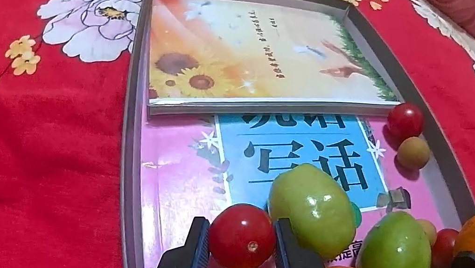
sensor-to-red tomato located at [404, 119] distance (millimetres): 201
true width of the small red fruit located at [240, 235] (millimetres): 28
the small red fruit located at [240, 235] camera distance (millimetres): 107
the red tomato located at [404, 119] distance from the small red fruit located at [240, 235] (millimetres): 168
